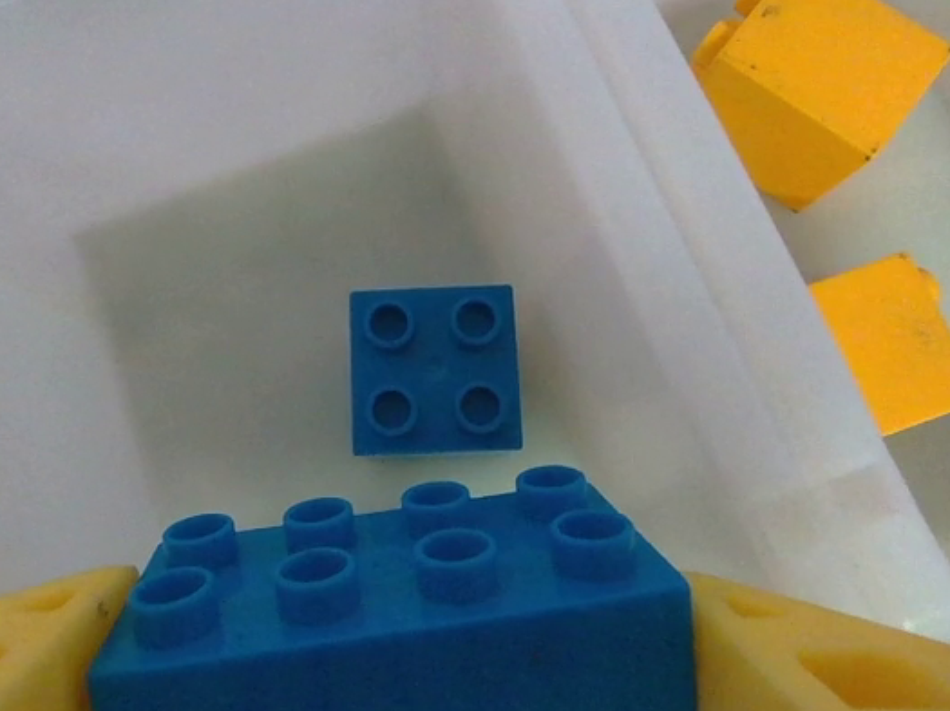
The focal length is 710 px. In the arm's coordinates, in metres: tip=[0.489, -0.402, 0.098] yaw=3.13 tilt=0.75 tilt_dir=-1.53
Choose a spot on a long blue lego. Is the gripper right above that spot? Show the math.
Long blue lego: pixel (399, 630)
Going straight down, the gripper lands at: (397, 561)
Gap right in the picture ≈ 0.002 m
Gap up in the picture ≈ -0.006 m
Picture right, in the arm's axes = (cos(yaw), sin(yaw)) = (cos(3.13), sin(3.13)) = (-1.000, 0.012)
Picture up, in the arm's axes = (-sin(yaw), cos(yaw)) = (-0.012, -1.000)
Move = gap right × picture right + gap up × picture up = 0.002 × (-1.000, 0.012) + (-0.006) × (-0.012, -1.000) = (-0.002, 0.006) m
Goal = tip + move = (0.489, -0.402) + (-0.002, 0.006) = (0.487, -0.396) m
Distance to move = √((-0.002)² + 0.006²) = 0.006 m
Lined up (within 0.02 m)? 0.006 < 0.02, so yes
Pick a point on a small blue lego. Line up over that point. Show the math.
Small blue lego: pixel (435, 368)
Going straight down, the gripper lands at: (397, 561)
Gap right in the picture ≈ 0.006 m
Gap up in the picture ≈ 0.033 m
Picture right, in the arm's axes = (cos(yaw), sin(yaw)) = (cos(3.13), sin(3.13)) = (-1.000, 0.012)
Picture up, in the arm's axes = (-sin(yaw), cos(yaw)) = (-0.012, -1.000)
Move = gap right × picture right + gap up × picture up = 0.006 × (-1.000, 0.012) + 0.033 × (-0.012, -1.000) = (-0.006, -0.033) m
Goal = tip + move = (0.489, -0.402) + (-0.006, -0.033) = (0.483, -0.435) m
Distance to move = √((-0.006)² + (-0.033)²) = 0.034 m
Already lined up (within 0.02 m)? 0.034 ≥ 0.02, so no
